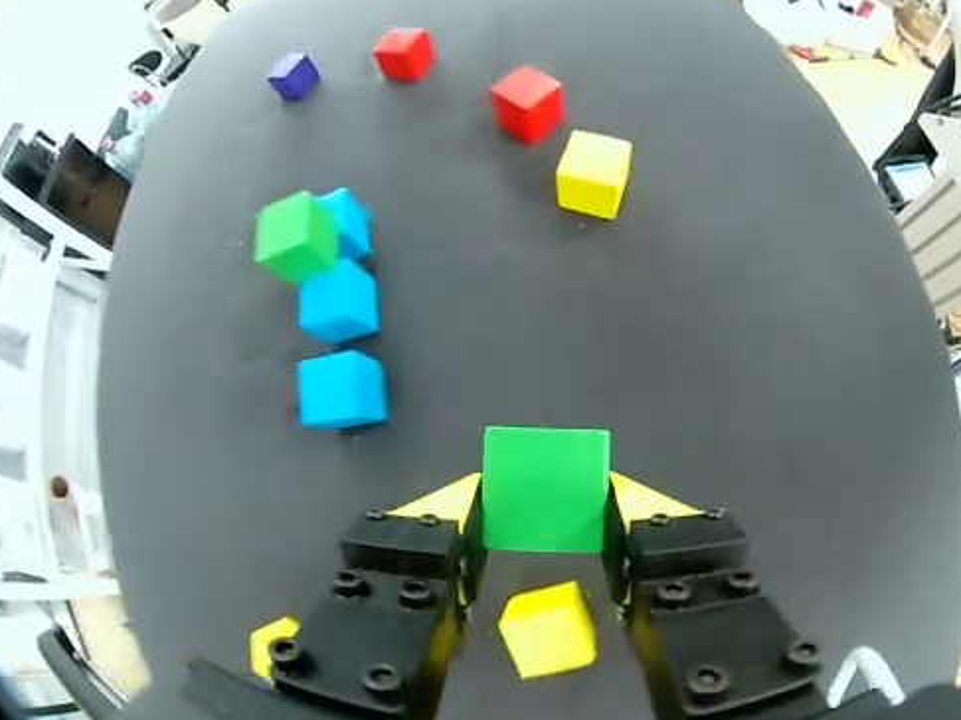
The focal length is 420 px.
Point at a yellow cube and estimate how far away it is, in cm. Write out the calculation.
Position in the image: (592, 175)
Edge pixels: (557, 164), (626, 182)
Size in the image = √((626 − 557)² + (182 − 164)²) = 71 px
Actual size ≈ 3.4 cm
Distance = focal length × actual size / size in the image = 420 × 3.4 / 71 = 20.1 cm
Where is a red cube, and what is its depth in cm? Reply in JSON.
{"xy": [526, 95], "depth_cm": 20.5}
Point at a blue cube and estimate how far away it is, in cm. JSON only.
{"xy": [341, 382], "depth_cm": 16.7}
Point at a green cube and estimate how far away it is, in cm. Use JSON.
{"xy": [544, 475], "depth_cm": 9.7}
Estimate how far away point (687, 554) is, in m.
0.068
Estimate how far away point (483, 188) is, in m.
0.224
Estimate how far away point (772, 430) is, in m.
0.174
